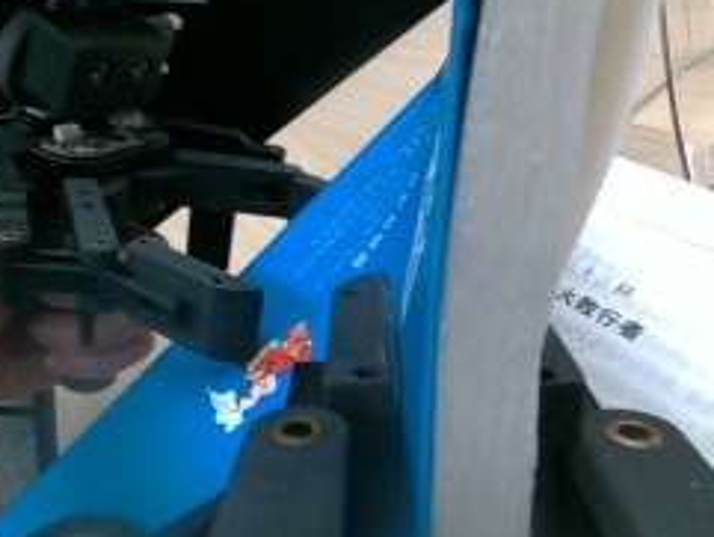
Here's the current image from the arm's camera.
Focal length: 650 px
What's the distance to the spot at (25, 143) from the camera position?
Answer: 21.9 centimetres
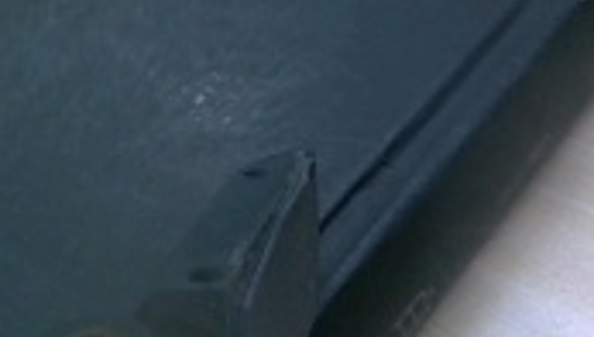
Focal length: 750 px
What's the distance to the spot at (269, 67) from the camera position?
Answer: 13.7 centimetres
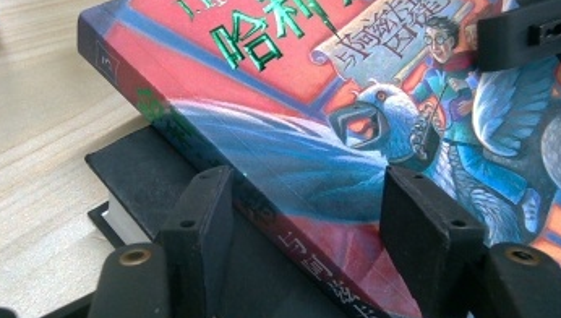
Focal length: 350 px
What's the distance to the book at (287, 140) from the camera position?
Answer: 10.1 centimetres
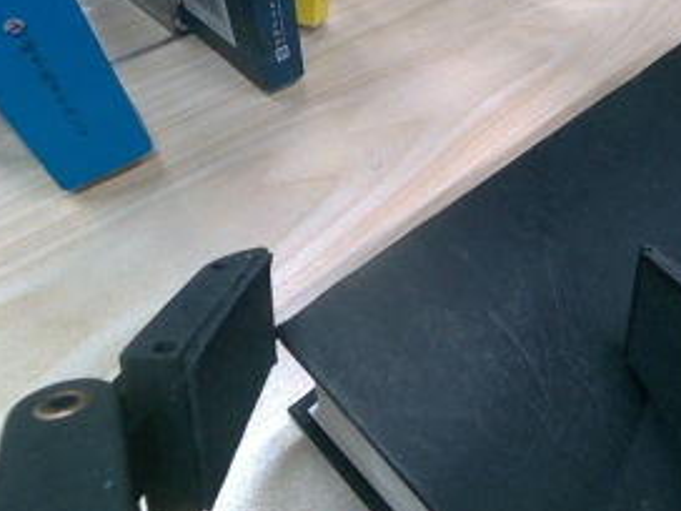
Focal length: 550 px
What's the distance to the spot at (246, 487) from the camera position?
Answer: 12.5 centimetres
